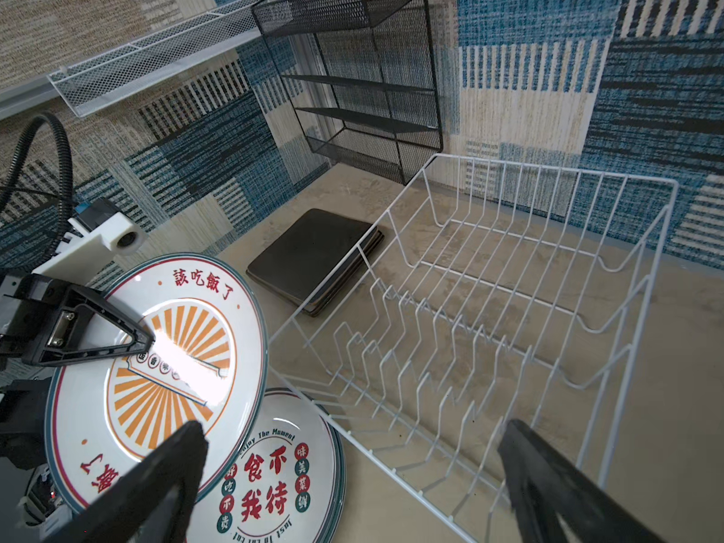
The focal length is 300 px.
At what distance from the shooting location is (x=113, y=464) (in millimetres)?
241

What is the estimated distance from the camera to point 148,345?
27.2 cm

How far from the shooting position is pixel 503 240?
0.543m

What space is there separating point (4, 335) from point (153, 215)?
1.734 ft

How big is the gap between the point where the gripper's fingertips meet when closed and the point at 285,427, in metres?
0.356

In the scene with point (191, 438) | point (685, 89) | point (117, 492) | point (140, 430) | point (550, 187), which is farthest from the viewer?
point (550, 187)

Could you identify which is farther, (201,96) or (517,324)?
(201,96)

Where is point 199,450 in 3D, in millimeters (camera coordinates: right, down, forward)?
(-49, 50, 91)

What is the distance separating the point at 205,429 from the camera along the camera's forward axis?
0.789 ft

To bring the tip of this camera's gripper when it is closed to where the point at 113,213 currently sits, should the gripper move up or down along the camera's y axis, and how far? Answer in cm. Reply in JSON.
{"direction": "up", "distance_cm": 10.1}

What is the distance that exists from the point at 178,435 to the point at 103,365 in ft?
0.869

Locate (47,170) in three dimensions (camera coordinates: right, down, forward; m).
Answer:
(-0.576, -0.174, 0.540)

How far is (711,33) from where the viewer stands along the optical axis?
32.8 cm

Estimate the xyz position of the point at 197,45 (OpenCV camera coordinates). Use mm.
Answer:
(-327, -421, 593)

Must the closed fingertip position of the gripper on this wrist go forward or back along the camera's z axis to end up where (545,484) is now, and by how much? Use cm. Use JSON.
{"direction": "back", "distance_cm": 1.9}

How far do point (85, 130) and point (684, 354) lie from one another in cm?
97.4

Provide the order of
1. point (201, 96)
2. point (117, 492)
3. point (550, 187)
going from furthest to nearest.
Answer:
point (201, 96)
point (550, 187)
point (117, 492)

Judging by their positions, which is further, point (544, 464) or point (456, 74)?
point (456, 74)

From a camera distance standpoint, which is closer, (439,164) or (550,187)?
(550,187)

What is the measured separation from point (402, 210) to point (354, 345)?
1.048ft

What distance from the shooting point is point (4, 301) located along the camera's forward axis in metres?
0.224

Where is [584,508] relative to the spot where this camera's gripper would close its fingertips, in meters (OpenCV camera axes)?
(0.049, -0.004, -0.031)

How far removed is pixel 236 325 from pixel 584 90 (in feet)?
1.746

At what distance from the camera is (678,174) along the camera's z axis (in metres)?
0.415

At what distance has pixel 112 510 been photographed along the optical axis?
2.40 inches

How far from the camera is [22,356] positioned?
0.241 meters

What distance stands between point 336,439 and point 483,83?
1.857 ft
